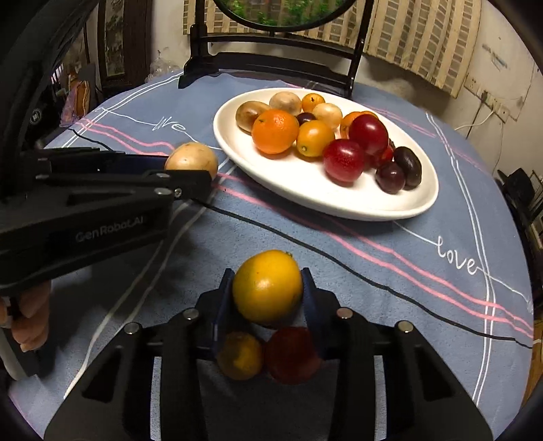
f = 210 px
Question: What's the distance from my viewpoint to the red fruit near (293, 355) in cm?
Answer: About 8.5 centimetres.

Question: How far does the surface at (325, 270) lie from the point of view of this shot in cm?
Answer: About 13.7 centimetres.

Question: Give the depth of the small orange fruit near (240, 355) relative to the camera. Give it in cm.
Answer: About 8.5 centimetres.

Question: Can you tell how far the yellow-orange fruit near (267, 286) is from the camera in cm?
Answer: About 9.7 centimetres.

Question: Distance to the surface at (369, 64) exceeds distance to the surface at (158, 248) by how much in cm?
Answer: About 54.1 centimetres.

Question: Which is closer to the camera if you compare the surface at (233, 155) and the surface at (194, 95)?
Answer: The surface at (233, 155).

